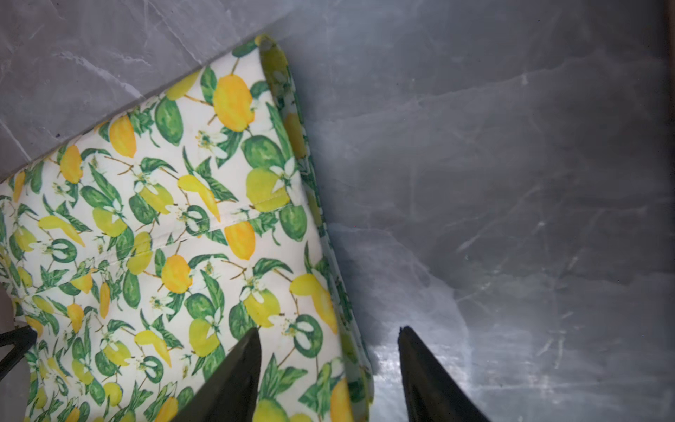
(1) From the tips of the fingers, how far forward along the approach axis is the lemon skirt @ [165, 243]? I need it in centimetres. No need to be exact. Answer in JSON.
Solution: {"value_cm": 6}
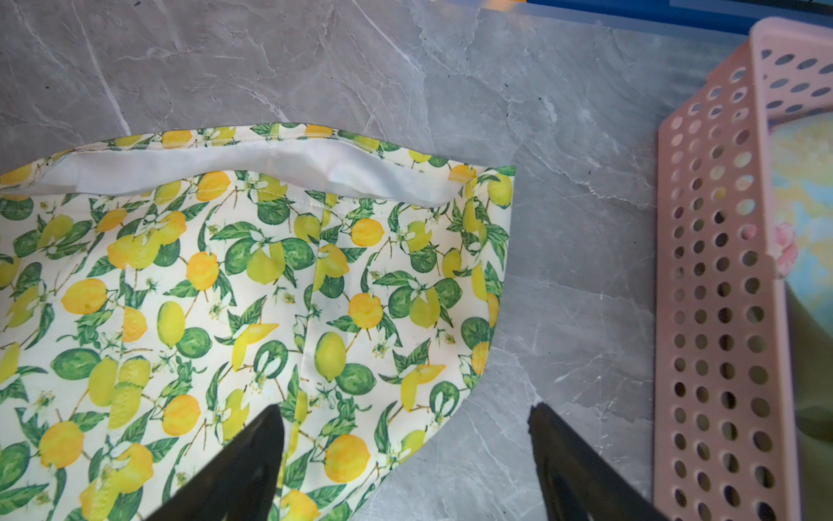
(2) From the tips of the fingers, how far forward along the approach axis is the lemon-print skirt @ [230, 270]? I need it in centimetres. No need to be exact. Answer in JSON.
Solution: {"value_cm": 9}
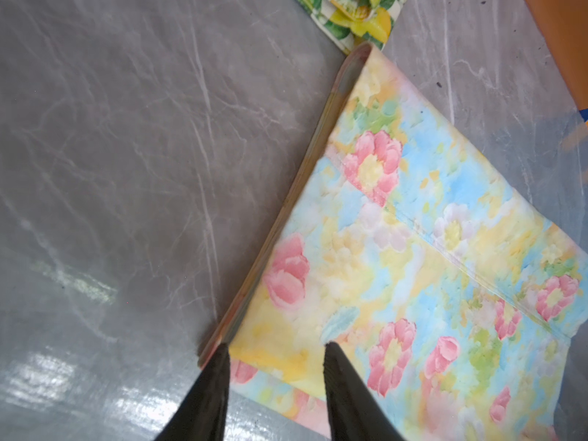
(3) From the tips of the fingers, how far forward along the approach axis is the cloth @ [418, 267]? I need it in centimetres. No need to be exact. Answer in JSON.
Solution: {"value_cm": 8}
